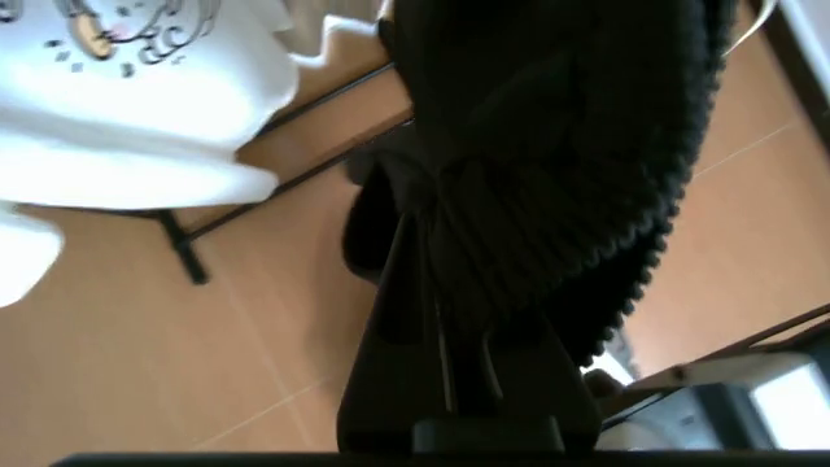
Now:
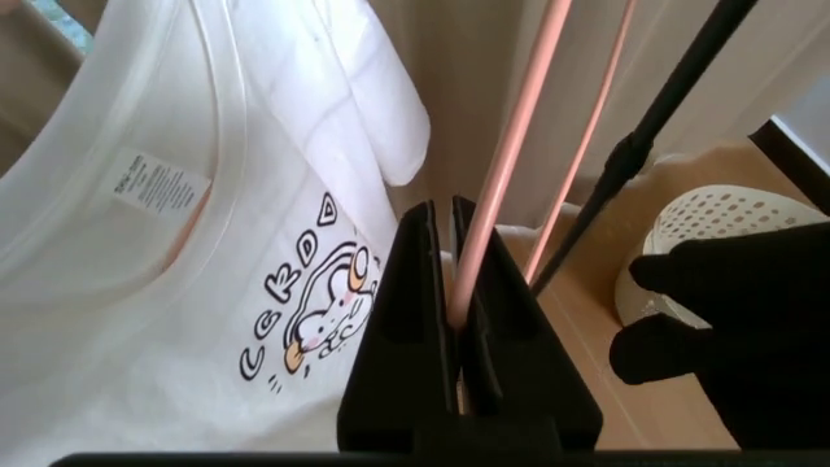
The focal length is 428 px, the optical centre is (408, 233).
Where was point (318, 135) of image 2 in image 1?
out of view
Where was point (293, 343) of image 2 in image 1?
[83, 15]
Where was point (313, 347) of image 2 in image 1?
[124, 37]
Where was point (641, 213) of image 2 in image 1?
out of view
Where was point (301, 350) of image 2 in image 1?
[105, 35]
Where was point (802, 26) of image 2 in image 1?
out of view
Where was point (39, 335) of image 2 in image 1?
out of view
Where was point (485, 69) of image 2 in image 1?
out of view
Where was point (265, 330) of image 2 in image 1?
out of view
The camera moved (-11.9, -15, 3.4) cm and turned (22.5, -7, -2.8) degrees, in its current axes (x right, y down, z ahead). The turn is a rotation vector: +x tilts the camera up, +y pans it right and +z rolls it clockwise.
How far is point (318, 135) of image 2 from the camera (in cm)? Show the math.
Match in image 1: out of view, so can't triangulate
Depth by eye ≈ 34.6 cm
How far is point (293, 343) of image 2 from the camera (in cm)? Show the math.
Match in image 1: (83, 15)
Lens distortion: small
Corrected for the turn = (83, 15) rotated by (-22.5, 7, 2.8) degrees = (193, 196)
Shift in y = 196 − 343 = -147 px
Pixels from centre = 196 − 233 = -37 px
Depth = (focal length × move down − pixels from centre × move ahead) ÷ shift = (428 × (-15) − (-37) × 3.4) ÷ (-147) = (-6420 − (-125.8)) ÷ (-147) = -6294.2 ÷ (-147) = 42.8 cm
